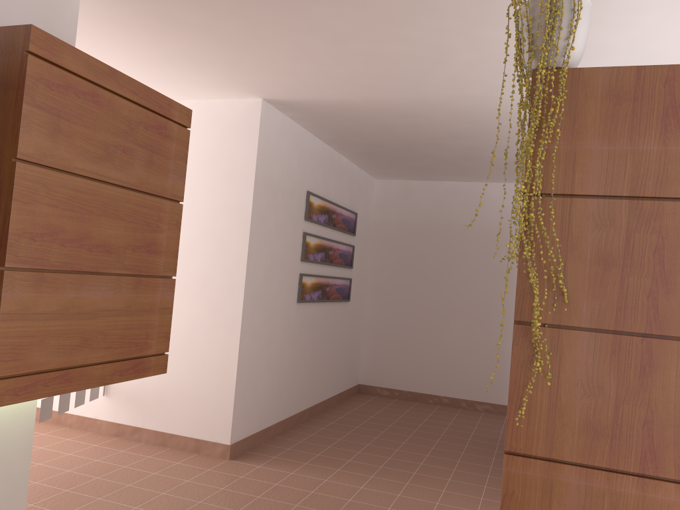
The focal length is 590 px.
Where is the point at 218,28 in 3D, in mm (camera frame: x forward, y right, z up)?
(2977, -613, 1146)

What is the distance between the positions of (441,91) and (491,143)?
4.33 ft

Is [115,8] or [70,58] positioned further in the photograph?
[115,8]

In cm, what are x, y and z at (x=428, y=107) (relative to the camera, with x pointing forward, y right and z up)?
(400, 60, 100)

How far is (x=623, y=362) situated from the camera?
5.65ft

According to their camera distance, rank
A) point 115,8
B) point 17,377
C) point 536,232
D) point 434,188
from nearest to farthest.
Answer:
point 536,232, point 17,377, point 115,8, point 434,188

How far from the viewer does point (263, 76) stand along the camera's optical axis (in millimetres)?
3653

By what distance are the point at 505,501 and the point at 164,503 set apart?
2096mm

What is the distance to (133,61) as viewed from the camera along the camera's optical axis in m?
3.58

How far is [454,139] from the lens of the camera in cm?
479

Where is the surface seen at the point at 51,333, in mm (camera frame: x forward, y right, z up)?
(2003, -981, -268)

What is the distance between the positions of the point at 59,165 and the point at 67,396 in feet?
7.72

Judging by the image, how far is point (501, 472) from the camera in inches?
167

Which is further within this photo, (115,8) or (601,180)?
(115,8)

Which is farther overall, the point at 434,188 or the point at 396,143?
the point at 434,188

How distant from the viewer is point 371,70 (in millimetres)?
3378

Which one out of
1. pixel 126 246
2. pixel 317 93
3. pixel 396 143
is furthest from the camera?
pixel 396 143

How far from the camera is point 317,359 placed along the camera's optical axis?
5.50 m

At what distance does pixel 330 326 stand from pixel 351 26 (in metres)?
3.45

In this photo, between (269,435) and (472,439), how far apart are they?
1.79m

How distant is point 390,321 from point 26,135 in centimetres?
528

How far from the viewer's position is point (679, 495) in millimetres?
1652

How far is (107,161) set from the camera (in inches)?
86.7
